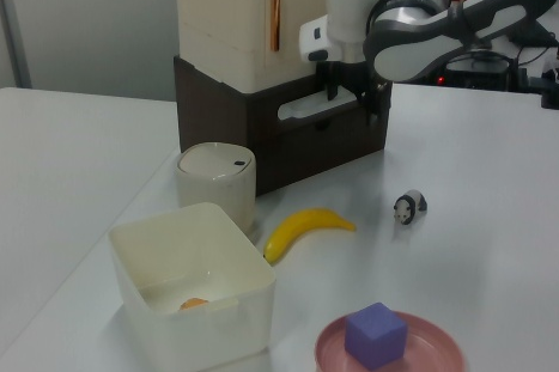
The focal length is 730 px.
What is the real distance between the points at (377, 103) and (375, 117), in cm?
5.5
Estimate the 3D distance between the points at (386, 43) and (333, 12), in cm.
12.8
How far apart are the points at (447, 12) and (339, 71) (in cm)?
26.4
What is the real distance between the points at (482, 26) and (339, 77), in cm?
30.6
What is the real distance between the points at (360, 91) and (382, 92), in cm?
4.6
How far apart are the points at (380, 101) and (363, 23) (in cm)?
17.2
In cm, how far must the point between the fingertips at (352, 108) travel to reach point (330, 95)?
4.7
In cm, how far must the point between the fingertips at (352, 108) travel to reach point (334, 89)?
4.8
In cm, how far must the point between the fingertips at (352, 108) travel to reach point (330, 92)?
4.9
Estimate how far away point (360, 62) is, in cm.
118.8
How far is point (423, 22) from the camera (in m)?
0.99
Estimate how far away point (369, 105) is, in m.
1.27
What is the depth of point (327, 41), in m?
1.16
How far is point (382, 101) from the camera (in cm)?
124.0
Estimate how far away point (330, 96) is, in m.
1.35
